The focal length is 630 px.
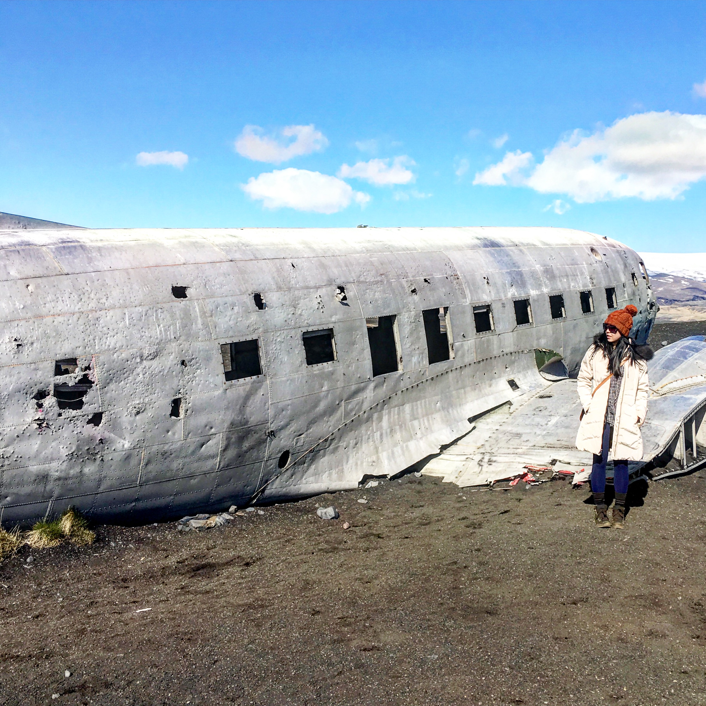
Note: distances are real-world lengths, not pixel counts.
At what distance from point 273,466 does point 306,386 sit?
166 centimetres

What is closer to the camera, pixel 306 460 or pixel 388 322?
pixel 306 460

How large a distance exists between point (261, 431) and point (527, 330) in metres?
8.63

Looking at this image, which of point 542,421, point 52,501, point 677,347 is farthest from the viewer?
point 677,347

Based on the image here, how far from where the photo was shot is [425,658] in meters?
6.98

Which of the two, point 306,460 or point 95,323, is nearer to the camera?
point 95,323

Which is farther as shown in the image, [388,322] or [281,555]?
[388,322]

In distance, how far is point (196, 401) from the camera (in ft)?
35.6

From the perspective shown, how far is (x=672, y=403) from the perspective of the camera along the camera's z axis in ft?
44.7

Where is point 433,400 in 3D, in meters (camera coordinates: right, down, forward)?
(1.85, 1.09, 14.34)

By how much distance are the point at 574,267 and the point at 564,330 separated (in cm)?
236

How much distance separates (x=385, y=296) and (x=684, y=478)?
708 cm

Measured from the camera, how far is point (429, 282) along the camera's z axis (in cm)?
1479

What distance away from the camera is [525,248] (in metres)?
18.3

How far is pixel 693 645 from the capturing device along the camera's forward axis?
22.6ft

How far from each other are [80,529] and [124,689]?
405 centimetres

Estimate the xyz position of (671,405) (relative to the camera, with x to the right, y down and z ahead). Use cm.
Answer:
(688, 114, 1353)

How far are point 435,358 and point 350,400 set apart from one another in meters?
2.91

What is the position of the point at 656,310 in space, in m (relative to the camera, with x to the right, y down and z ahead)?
(11.41, -1.60, 23.56)

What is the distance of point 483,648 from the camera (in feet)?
23.1

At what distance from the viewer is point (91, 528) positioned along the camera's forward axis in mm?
10484

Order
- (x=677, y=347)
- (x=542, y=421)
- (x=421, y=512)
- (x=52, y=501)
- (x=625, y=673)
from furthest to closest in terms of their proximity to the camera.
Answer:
(x=677, y=347)
(x=542, y=421)
(x=421, y=512)
(x=52, y=501)
(x=625, y=673)

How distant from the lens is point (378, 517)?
1175cm
